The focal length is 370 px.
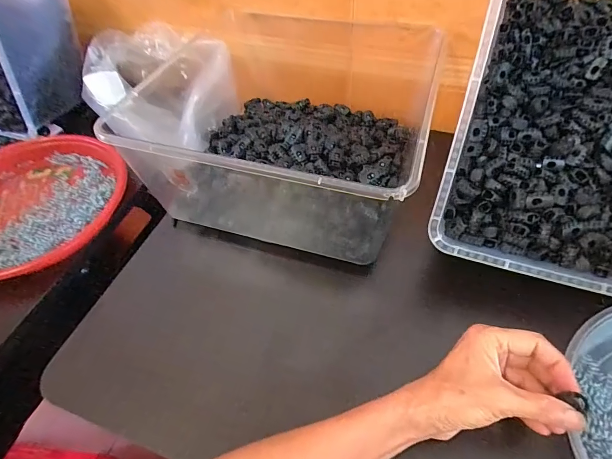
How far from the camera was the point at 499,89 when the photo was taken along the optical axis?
37.5cm

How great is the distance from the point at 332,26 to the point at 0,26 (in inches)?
17.71

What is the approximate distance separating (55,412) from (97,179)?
775 millimetres

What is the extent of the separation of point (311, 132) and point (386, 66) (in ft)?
0.533

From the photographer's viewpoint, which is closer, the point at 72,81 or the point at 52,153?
the point at 52,153

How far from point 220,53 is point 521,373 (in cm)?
53.1

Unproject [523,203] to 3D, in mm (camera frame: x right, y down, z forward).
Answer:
(199, -24, 339)

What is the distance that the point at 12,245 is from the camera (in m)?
0.460

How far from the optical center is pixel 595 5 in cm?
37.3

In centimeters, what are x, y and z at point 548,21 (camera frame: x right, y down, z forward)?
(24.8, -21.2, 37.8)

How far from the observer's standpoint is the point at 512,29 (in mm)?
377

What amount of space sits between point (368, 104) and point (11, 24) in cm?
52.0

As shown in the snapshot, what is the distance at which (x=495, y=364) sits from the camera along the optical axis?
28.0 cm

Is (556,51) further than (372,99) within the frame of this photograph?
No

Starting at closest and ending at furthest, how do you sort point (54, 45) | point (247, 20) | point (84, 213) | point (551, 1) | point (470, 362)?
point (470, 362)
point (551, 1)
point (84, 213)
point (247, 20)
point (54, 45)

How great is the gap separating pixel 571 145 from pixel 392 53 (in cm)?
24.7

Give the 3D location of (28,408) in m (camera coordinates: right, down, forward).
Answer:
(-0.387, 0.249, 0.517)

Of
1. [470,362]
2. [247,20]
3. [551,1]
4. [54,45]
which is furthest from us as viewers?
[54,45]

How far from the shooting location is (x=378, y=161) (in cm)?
41.4

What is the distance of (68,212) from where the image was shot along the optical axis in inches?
18.81

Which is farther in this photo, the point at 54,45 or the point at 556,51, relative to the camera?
the point at 54,45

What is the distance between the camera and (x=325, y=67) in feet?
1.776

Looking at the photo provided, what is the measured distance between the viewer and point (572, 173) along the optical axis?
0.355m
